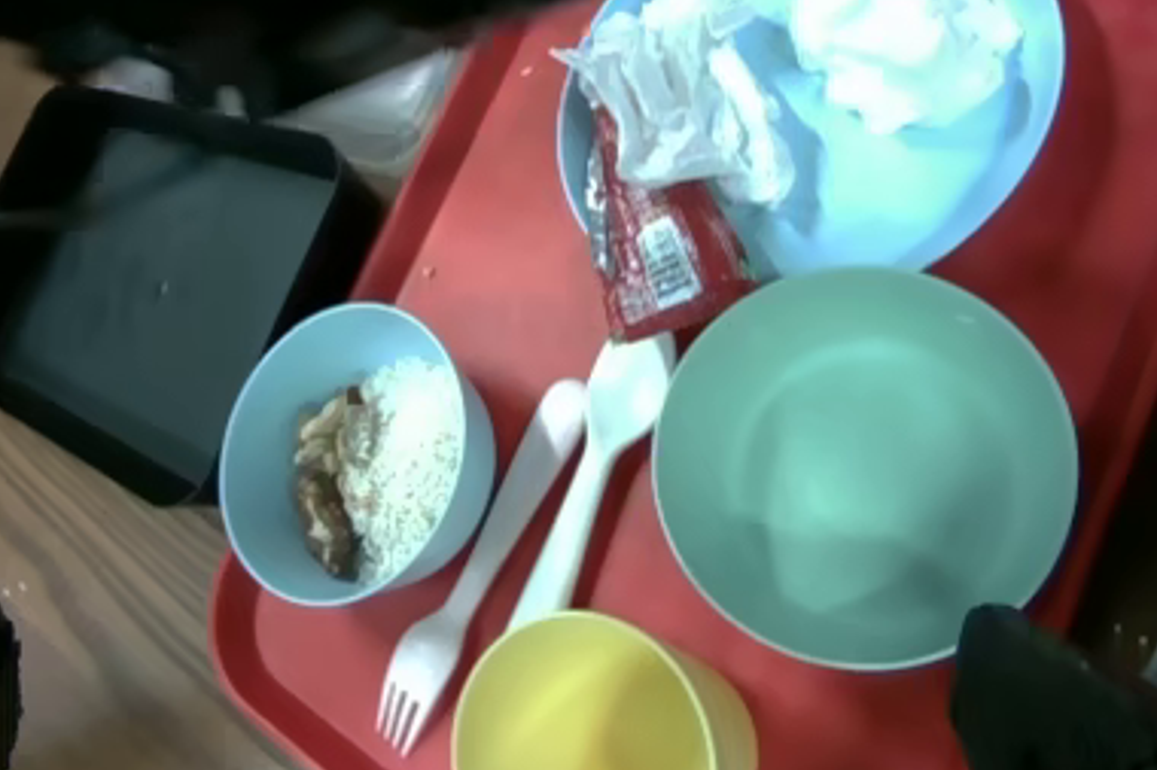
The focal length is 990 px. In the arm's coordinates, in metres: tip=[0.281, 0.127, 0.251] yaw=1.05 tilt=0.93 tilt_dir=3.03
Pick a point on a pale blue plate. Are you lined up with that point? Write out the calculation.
Pale blue plate: pixel (902, 190)
Spot straight below the gripper: (875, 687)
Offset right in the picture ≈ 0.033 m
Offset up in the picture ≈ 0.166 m
Picture right, in the arm's axes = (cos(yaw), sin(yaw)) = (cos(1.05), sin(1.05)) = (0.498, 0.867)
Picture up, in the arm's axes = (-sin(yaw), cos(yaw)) = (-0.867, 0.498)
Move = offset right × picture right + offset up × picture up = 0.033 × (0.498, 0.867) + 0.166 × (-0.867, 0.498) = (-0.127, 0.111) m
New position = tip + move = (0.281, 0.127) + (-0.127, 0.111) = (0.154, 0.238) m
Distance to move = √((-0.127)² + 0.111²) = 0.169 m
Lined up (within 0.02 m)? 0.169 ≥ 0.02, so no
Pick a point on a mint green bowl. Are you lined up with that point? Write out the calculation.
Mint green bowl: pixel (869, 427)
Spot straight below the gripper: (875, 687)
Offset right in the picture ≈ 0.010 m
Offset up in the picture ≈ 0.082 m
Picture right, in the arm's axes = (cos(yaw), sin(yaw)) = (cos(1.05), sin(1.05)) = (0.498, 0.867)
Picture up, in the arm's axes = (-sin(yaw), cos(yaw)) = (-0.867, 0.498)
Move = offset right × picture right + offset up × picture up = 0.010 × (0.498, 0.867) + 0.082 × (-0.867, 0.498) = (-0.066, 0.050) m
New position = tip + move = (0.281, 0.127) + (-0.066, 0.050) = (0.215, 0.177) m
Distance to move = √((-0.066)² + 0.050²) = 0.083 m
Lined up (within 0.02 m)? 0.083 ≥ 0.02, so no
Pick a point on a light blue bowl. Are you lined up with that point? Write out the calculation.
Light blue bowl: pixel (360, 336)
Spot straight below the gripper: (875, 687)
Offset right in the picture ≈ -0.183 m
Offset up in the picture ≈ 0.137 m
Picture right, in the arm's axes = (cos(yaw), sin(yaw)) = (cos(1.05), sin(1.05)) = (0.498, 0.867)
Picture up, in the arm's axes = (-sin(yaw), cos(yaw)) = (-0.867, 0.498)
Move = offset right × picture right + offset up × picture up = -0.183 × (0.498, 0.867) + 0.137 × (-0.867, 0.498) = (-0.210, -0.090) m
New position = tip + move = (0.281, 0.127) + (-0.210, -0.090) = (0.071, 0.037) m
Distance to move = √((-0.210)² + (-0.090)²) = 0.228 m
Lined up (within 0.02 m)? 0.228 ≥ 0.02, so no
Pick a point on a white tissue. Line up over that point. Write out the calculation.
White tissue: pixel (902, 22)
Spot straight below the gripper: (875, 687)
Offset right in the picture ≈ 0.043 m
Offset up in the picture ≈ 0.225 m
Picture right, in the arm's axes = (cos(yaw), sin(yaw)) = (cos(1.05), sin(1.05)) = (0.498, 0.867)
Picture up, in the arm's axes = (-sin(yaw), cos(yaw)) = (-0.867, 0.498)
Move = offset right × picture right + offset up × picture up = 0.043 × (0.498, 0.867) + 0.225 × (-0.867, 0.498) = (-0.174, 0.149) m
New position = tip + move = (0.281, 0.127) + (-0.174, 0.149) = (0.107, 0.276) m
Distance to move = √((-0.174)² + 0.149²) = 0.229 m
Lined up to begin with (within 0.02 m)? 0.229 ≥ 0.02, so no
